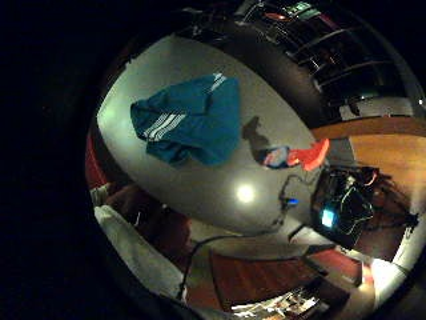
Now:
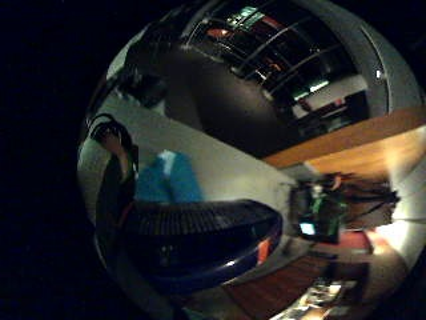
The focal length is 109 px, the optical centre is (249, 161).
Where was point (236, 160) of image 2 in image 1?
[288, 114]
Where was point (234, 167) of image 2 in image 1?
[286, 119]
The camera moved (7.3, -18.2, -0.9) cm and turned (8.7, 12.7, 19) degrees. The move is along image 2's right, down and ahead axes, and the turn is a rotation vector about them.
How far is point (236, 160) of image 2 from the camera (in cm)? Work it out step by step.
Match in image 1: (288, 114)
Lens distortion: too large to triangulate
Depth ≈ 54.2 cm
